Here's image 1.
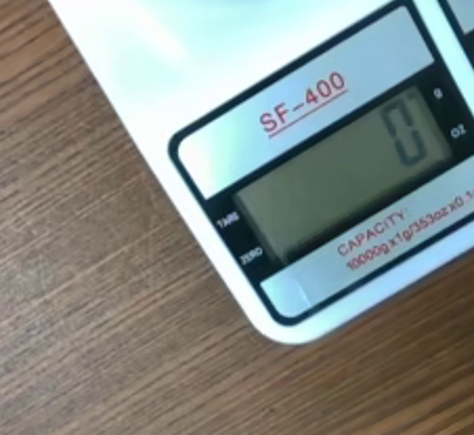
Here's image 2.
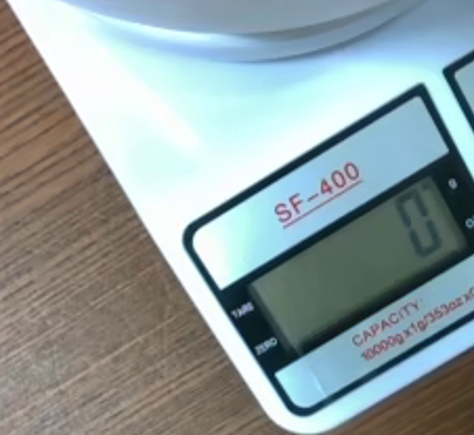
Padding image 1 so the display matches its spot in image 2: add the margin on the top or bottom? top
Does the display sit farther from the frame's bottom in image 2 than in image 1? no
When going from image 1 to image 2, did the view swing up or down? up
